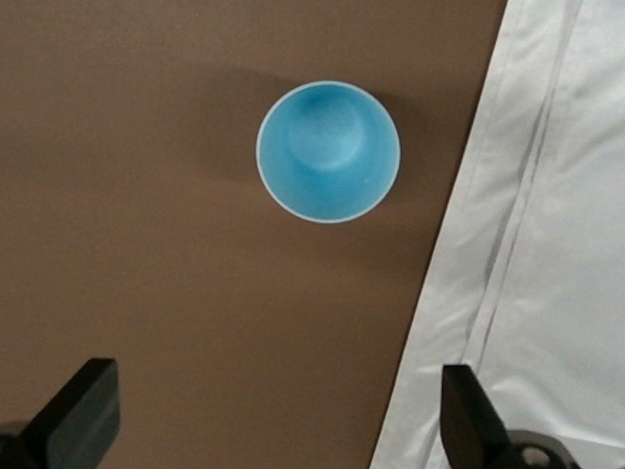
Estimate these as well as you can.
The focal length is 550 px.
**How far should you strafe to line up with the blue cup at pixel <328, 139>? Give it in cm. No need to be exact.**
2 cm right, more or less.

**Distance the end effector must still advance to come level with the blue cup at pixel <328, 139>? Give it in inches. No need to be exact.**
Something like 8 in.

